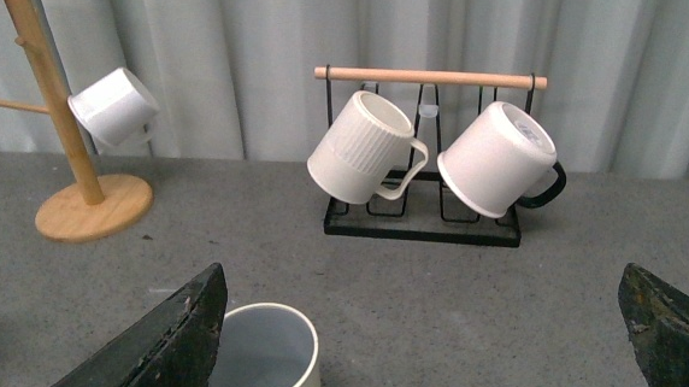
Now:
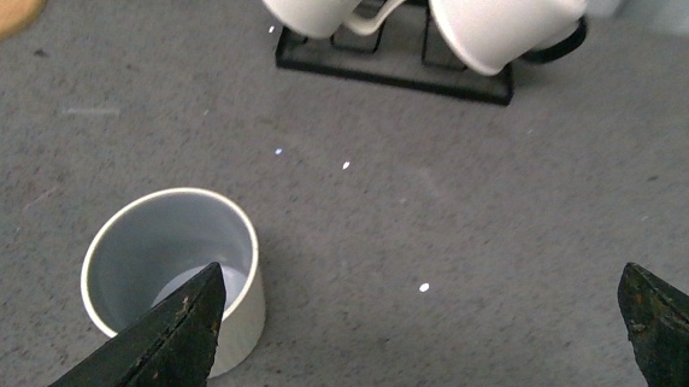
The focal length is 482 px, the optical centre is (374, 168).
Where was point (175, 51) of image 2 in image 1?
[246, 228]
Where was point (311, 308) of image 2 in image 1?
out of view
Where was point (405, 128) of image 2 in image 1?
[433, 270]
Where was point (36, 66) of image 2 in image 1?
[143, 247]
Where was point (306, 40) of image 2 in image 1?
[347, 210]
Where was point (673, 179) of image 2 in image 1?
hidden
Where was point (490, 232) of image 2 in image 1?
[516, 348]
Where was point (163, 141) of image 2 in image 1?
[237, 294]
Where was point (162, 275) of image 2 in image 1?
out of view
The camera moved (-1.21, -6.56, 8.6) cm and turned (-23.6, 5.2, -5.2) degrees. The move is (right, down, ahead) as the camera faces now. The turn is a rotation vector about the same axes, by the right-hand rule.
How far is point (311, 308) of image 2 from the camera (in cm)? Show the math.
Match in image 1: out of view, so can't triangulate
Depth by eye ~ 32.1 cm
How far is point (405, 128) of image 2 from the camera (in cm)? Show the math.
Match in image 1: (433, 270)
Lens distortion: small
Corrected for the turn = (433, 270) rotated by (23.6, -5.2, 5.2) degrees = (388, 72)
Shift in y = 72 - 128 = -56 px
Pixels from centre = 72 - 168 = -96 px
Depth = (focal length * move down - pixels from centre * move ahead) / shift = (482 * (-6.56) - (-96) * 8.6) / (-56) = (-3161.92 - (-825.6)) / (-56) = -2336.32 / (-56) = 41.7 cm
